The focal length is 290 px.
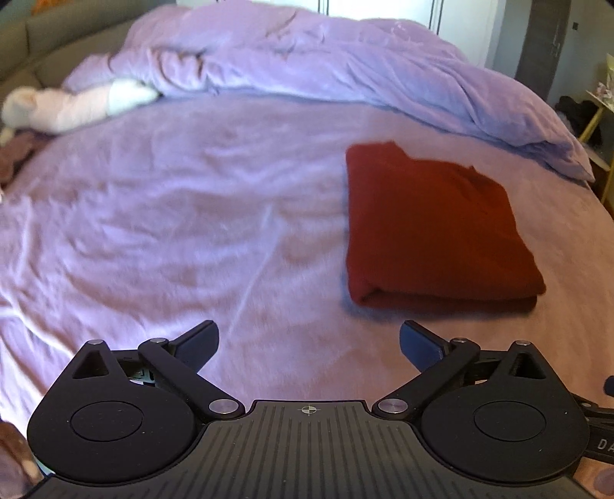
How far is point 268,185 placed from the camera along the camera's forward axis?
400mm

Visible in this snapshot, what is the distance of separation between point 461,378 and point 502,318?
0.792 feet

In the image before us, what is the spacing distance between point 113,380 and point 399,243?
0.248 metres

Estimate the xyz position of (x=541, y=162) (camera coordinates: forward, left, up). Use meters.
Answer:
(0.479, -0.542, 0.212)

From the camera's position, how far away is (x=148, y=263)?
303 mm

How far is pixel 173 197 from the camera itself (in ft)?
1.248

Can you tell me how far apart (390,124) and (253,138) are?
0.917ft

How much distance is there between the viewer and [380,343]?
24.4 centimetres

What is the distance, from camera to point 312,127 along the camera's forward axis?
20.32 inches

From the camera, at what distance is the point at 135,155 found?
467mm

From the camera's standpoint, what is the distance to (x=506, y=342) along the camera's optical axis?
23.6cm

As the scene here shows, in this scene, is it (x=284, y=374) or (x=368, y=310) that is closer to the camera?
(x=284, y=374)

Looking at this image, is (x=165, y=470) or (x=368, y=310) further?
(x=368, y=310)

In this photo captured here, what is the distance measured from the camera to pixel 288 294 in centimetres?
27.7

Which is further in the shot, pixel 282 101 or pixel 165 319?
pixel 282 101

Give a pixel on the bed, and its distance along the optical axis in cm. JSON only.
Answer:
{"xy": [192, 230], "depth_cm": 33.8}

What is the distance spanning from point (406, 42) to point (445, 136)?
51.5 cm

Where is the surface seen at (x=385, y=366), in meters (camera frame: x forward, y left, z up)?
(0.229, -0.066, -0.097)
